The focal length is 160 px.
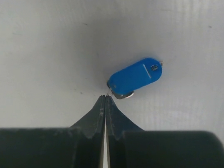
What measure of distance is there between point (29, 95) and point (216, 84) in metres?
0.185

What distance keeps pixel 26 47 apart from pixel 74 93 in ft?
0.213

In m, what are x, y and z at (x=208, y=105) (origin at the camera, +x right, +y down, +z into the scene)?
(0.086, 0.020, 0.148)

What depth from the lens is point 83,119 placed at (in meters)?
0.089

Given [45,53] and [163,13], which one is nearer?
[163,13]

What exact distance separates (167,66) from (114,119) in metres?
0.073

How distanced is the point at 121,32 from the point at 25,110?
14.9cm

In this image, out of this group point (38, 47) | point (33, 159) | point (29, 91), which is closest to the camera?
point (33, 159)

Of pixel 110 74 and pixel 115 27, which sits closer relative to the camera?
pixel 115 27

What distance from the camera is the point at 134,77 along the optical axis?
0.458 ft

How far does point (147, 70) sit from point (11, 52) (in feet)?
0.435

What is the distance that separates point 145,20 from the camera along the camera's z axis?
12.2 centimetres

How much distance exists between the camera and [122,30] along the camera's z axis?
12.8 cm

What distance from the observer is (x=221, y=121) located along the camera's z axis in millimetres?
153

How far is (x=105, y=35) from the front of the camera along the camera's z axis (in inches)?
5.23

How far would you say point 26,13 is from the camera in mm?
135

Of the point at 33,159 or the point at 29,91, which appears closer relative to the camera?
the point at 33,159

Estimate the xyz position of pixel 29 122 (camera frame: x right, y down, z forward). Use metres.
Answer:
(-0.104, 0.049, 0.203)

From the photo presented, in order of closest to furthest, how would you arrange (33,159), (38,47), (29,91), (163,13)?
(33,159), (163,13), (38,47), (29,91)

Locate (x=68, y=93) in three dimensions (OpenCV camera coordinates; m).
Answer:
(-0.045, 0.010, 0.168)

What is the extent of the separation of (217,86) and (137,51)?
7.3 cm

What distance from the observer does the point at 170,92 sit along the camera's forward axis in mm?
148

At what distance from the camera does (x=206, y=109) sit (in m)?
0.150
